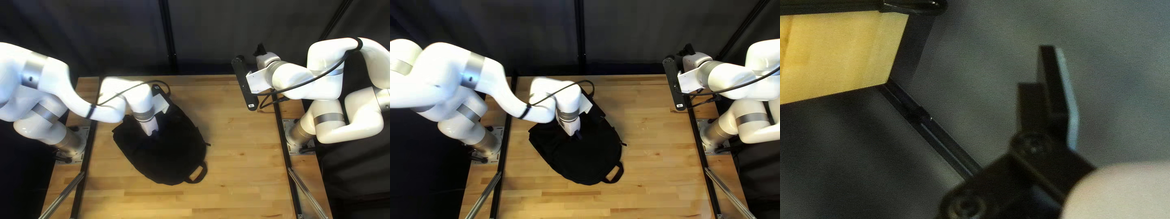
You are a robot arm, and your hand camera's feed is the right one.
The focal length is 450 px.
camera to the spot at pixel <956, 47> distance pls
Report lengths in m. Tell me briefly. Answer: Estimated at 0.750 m.
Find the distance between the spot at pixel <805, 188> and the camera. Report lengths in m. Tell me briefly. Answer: 0.705 m or so.
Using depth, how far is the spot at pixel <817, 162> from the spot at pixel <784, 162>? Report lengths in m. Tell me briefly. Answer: Roughly 0.046 m.
